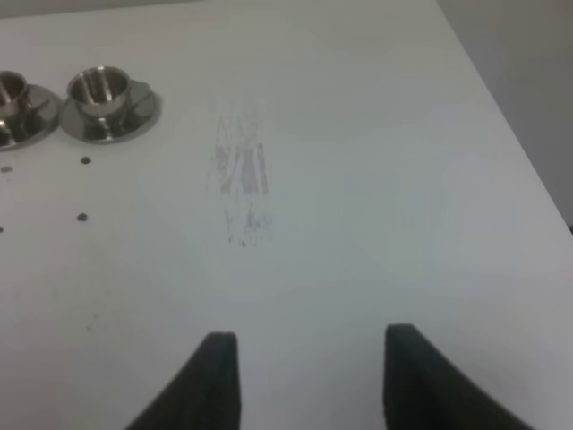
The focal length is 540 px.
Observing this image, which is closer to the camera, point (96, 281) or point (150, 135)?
point (96, 281)

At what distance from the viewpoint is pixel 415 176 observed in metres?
0.49

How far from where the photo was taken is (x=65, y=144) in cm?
51.9

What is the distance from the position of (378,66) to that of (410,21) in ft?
0.34

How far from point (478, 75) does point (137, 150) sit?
0.36 meters

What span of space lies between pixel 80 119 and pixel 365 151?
0.900ft

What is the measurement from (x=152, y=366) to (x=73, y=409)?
5.4 centimetres

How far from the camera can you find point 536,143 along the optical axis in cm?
74.0

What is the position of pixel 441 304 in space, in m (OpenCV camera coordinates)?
(0.117, 0.063, 0.401)

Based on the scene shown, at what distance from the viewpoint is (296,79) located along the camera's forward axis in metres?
0.58

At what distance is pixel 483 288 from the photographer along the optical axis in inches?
16.13

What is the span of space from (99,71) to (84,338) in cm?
27.2

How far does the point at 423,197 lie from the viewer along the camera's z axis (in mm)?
470

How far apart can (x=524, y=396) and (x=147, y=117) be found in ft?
1.32

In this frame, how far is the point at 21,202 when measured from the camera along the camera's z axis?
1.544 ft

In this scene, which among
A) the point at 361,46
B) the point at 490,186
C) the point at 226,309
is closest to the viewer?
the point at 226,309

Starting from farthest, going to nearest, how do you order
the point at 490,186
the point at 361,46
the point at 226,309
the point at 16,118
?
the point at 361,46 → the point at 16,118 → the point at 490,186 → the point at 226,309

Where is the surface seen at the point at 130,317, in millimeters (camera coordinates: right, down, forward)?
(-112, 72, 395)

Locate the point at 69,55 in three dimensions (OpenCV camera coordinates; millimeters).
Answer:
(-244, -185, 617)

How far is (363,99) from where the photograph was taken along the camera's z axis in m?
0.56

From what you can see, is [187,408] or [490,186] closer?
[187,408]

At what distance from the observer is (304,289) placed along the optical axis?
1.345ft
